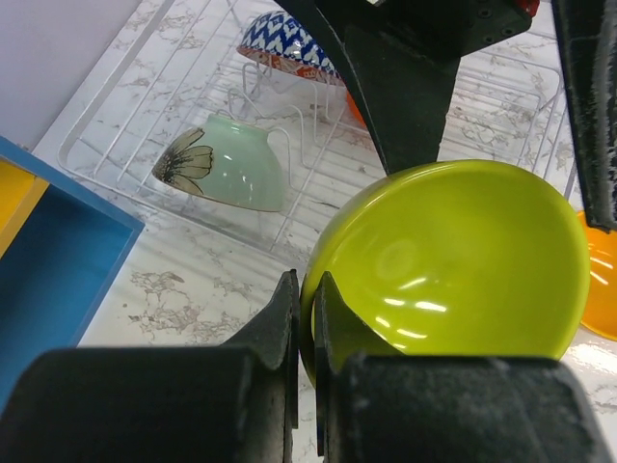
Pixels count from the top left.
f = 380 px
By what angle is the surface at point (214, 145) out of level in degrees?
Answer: 15 deg
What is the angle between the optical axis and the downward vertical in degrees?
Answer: 18 deg
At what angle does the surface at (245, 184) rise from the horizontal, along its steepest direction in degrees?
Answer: 40 deg
